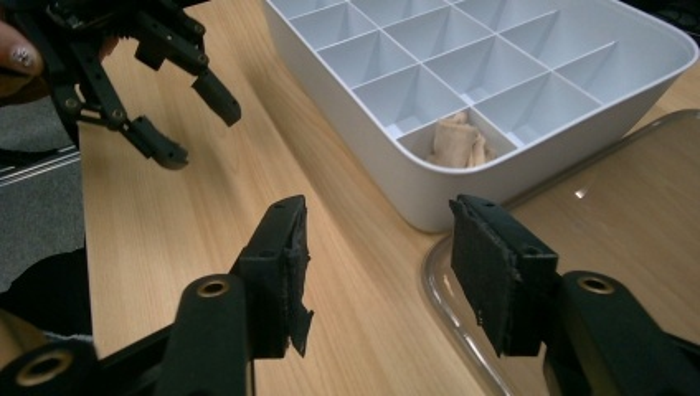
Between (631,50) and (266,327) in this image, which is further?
(631,50)

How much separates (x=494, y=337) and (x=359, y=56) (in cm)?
30.2

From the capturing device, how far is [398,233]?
26.4cm

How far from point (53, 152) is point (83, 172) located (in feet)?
3.860

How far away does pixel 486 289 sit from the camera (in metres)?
0.079

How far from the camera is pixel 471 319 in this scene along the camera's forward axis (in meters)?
0.224

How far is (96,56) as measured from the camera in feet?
0.692

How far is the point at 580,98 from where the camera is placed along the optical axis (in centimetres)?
26.4

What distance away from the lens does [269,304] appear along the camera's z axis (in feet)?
0.231

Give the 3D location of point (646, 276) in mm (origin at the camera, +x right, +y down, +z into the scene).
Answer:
(195, 52, 234)

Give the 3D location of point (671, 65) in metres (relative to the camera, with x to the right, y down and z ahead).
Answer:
(0.239, -0.099, 0.265)

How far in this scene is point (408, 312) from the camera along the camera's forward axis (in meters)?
0.231

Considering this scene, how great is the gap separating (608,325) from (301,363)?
0.194 meters

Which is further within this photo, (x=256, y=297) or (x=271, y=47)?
(x=271, y=47)

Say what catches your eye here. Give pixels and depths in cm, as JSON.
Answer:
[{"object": "tray", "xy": [372, 165], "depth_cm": 26.8}, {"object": "lid", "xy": [595, 215], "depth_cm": 26.2}]

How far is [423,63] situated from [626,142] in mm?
181

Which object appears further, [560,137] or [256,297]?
[560,137]

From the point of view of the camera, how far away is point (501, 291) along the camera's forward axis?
0.237 feet
